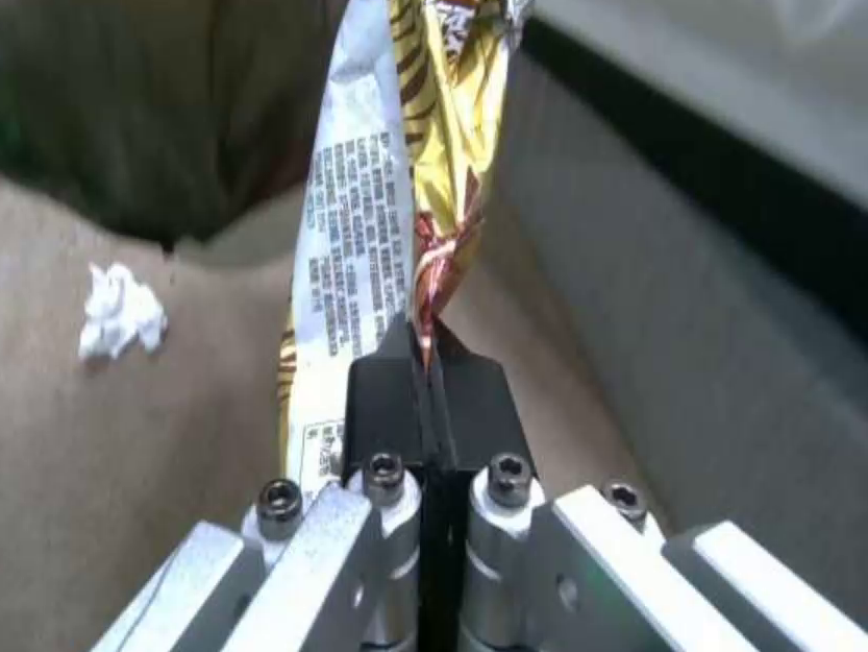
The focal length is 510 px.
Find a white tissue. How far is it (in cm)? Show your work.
Pixel: (124, 312)
Edges: (122, 264), (122, 352)
Apparent size = 352 - 264 = 88 px
Real size ≈ 9.5 cm
Depth = focal length · real size / apparent size = 510 · 9.5 / 88 = 55.1 cm
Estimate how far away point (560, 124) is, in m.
0.533
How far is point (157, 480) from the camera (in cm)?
45.9
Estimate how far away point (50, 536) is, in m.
0.426
